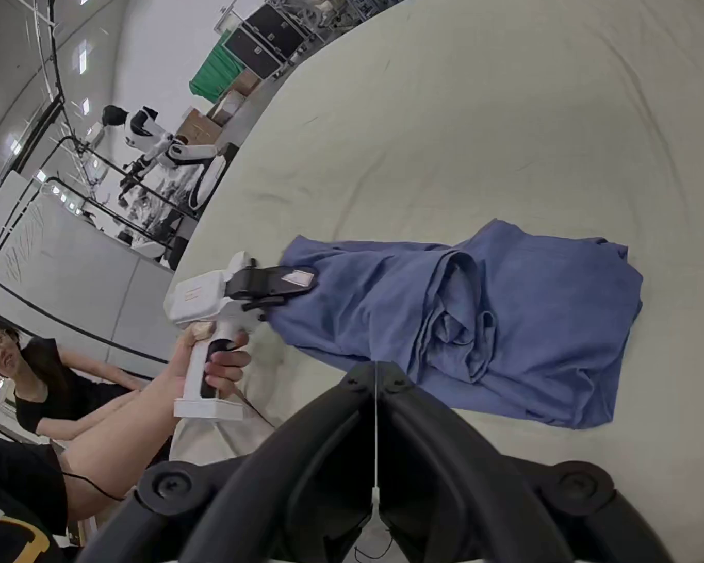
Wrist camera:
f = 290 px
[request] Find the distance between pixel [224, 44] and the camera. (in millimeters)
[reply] 3826 mm.
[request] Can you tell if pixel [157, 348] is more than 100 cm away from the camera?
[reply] Yes.
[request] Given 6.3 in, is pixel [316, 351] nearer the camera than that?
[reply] No.
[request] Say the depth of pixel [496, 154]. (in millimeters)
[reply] 306 mm.
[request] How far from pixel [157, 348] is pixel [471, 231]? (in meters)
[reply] 2.252 m.
